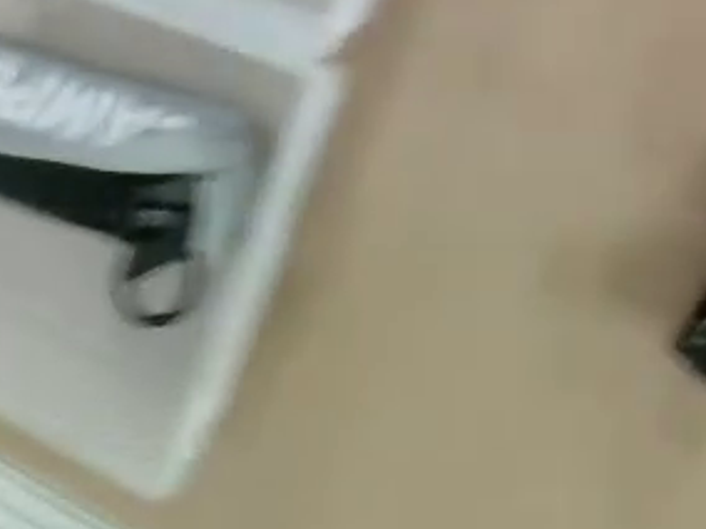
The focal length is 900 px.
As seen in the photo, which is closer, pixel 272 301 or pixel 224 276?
pixel 224 276

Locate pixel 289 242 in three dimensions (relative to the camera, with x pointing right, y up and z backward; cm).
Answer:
(-3.1, 1.1, -44.1)

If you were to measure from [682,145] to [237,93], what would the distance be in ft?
0.683

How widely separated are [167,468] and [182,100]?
0.175 metres

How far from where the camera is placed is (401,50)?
405 millimetres

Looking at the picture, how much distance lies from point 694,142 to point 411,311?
15.6 centimetres

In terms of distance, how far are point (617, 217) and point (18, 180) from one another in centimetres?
26.2

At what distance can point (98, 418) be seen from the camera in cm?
43.8

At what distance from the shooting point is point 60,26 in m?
0.443

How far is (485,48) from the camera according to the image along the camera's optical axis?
1.295ft

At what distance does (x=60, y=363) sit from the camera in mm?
465

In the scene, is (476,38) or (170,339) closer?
(476,38)

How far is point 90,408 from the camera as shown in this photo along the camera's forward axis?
17.45 inches

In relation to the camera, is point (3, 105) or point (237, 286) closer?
point (237, 286)

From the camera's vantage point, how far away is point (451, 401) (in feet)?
1.445

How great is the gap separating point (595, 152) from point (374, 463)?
7.61 inches

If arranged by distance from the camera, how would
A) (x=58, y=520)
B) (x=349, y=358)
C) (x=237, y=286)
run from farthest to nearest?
(x=58, y=520)
(x=349, y=358)
(x=237, y=286)

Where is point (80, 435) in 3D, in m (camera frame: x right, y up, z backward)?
(-0.133, -0.082, -0.420)

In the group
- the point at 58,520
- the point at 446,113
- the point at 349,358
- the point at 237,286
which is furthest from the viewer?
the point at 58,520

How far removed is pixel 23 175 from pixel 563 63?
237 millimetres

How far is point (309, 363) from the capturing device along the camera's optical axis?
455 millimetres

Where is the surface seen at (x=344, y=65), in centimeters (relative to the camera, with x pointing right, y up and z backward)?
(-0.4, 9.2, -41.3)

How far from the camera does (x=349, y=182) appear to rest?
16.78 inches
